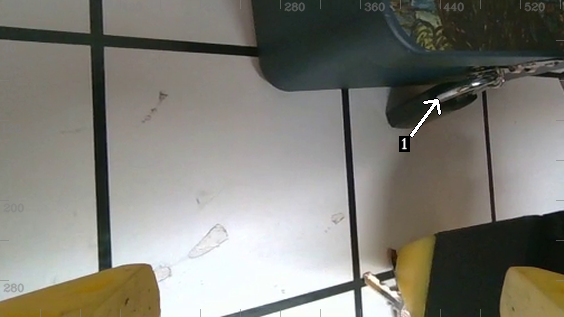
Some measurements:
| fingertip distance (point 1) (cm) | 11.3 |
